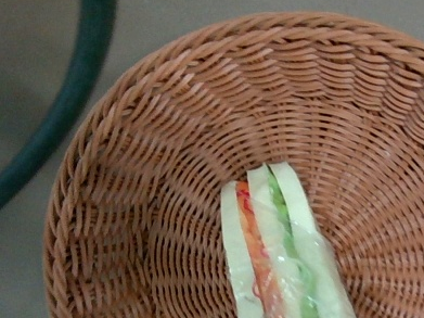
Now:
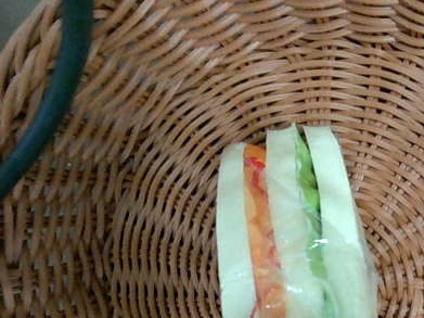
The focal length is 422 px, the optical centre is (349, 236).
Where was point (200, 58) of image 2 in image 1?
[193, 124]
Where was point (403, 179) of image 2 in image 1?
[344, 189]
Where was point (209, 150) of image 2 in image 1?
[208, 186]
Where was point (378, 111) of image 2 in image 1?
[320, 144]
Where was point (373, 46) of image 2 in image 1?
[311, 98]
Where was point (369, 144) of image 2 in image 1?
[316, 168]
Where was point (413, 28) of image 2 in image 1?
[335, 86]
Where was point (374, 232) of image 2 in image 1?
[328, 229]
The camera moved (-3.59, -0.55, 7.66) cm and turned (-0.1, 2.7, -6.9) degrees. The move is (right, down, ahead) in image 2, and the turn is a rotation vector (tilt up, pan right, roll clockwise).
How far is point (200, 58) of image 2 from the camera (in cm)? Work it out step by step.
In image 1: (193, 124)
Lens distortion: small
Without the rotation = (193, 124) rotated by (0.1, -2.7, 6.9) degrees = (185, 102)
Shift in y = 102 - 58 = 44 px
Pixels from centre = 102 - 236 = -134 px
Depth = (focal length · move down - pixels from centre · move ahead) / shift = (422 · (-0.55) - (-134) · 7.66) / 44 = (-232.1 - (-1026.44)) / 44 = 794.34 / 44 = 18.1 cm
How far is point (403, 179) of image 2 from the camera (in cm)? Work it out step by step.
In image 1: (344, 189)
Lens distortion: small
Without the rotation = (344, 189) rotated by (0.1, -2.7, 6.9) degrees = (330, 187)
Shift in x = 330 - 403 = -73 px
Pixels from centre = 330 - 349 = -19 px
Depth = (focal length · move right - pixels from centre · move ahead) / shift = (422 · (-3.59) - (-19) · 7.66) / (-73) = (-1514.98 - (-145.54)) / (-73) = -1369.44 / (-73) = 18.8 cm
